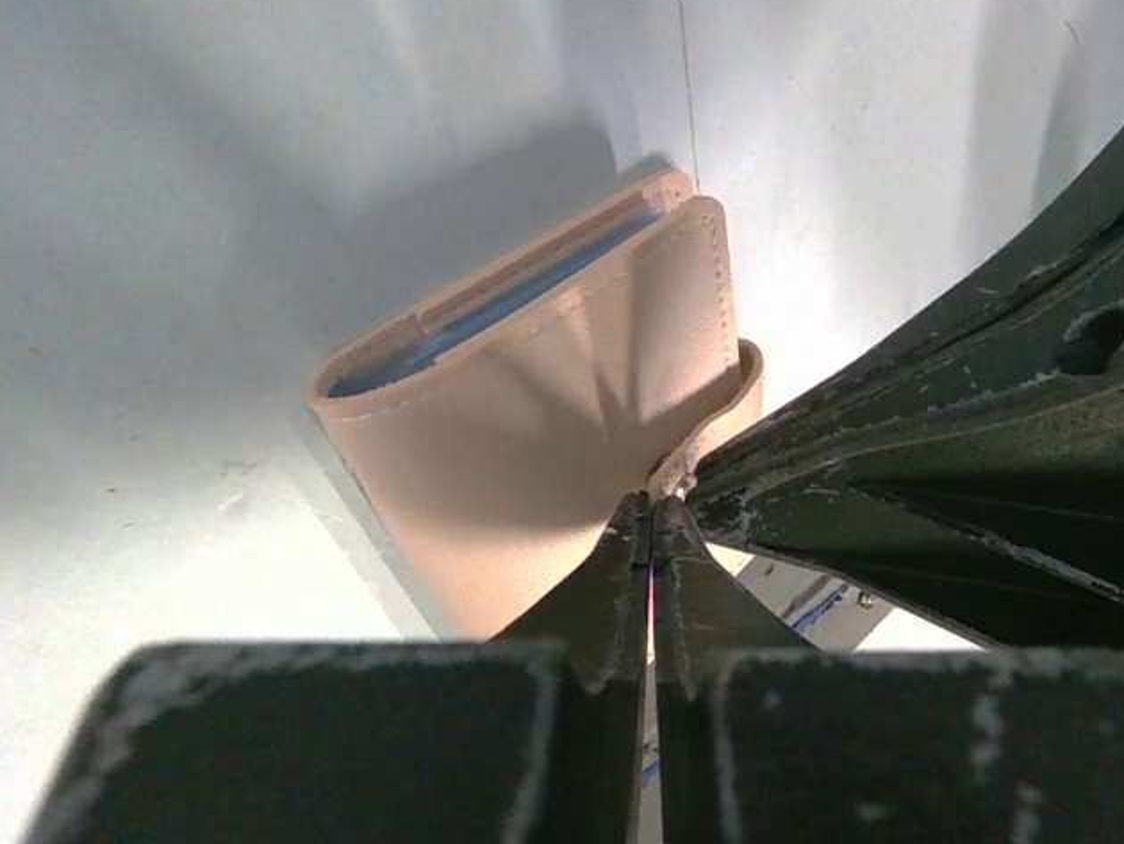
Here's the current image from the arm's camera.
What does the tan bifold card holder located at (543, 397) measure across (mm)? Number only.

50

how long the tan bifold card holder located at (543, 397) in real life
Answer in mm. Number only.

73

